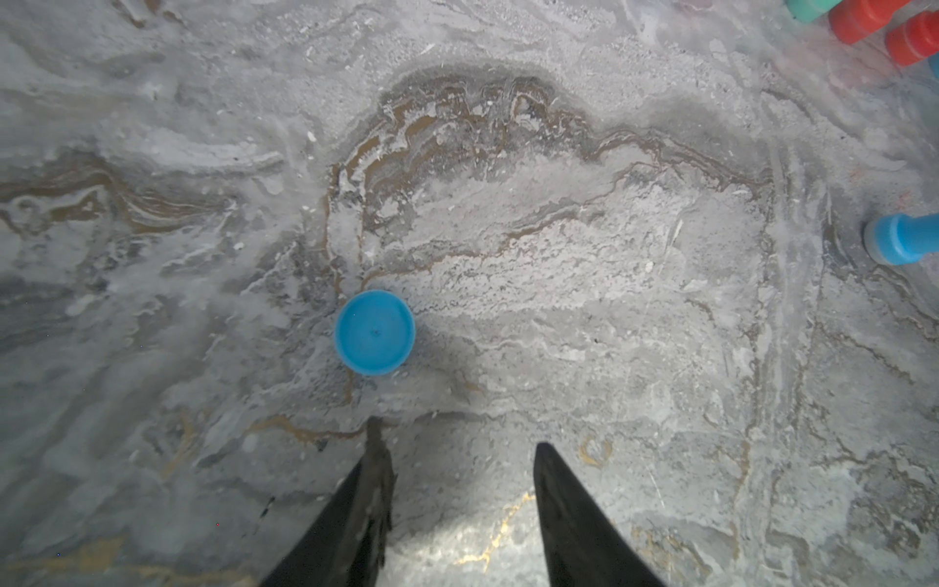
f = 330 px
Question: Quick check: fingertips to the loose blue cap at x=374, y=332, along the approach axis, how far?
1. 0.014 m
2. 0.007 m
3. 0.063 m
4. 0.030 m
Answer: 4

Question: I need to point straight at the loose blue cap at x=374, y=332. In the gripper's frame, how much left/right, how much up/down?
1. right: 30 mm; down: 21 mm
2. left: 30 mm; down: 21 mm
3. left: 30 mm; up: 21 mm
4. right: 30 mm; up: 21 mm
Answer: 3

